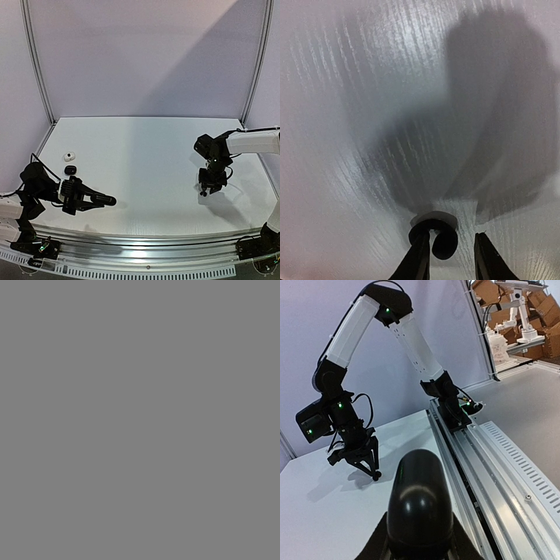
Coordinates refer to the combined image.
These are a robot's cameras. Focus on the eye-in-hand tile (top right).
end effector lateral offset to the tiny earbud @ (444, 245) - left: 0.4 cm
depth reading for the tiny earbud @ (444, 245) - 9.7 cm
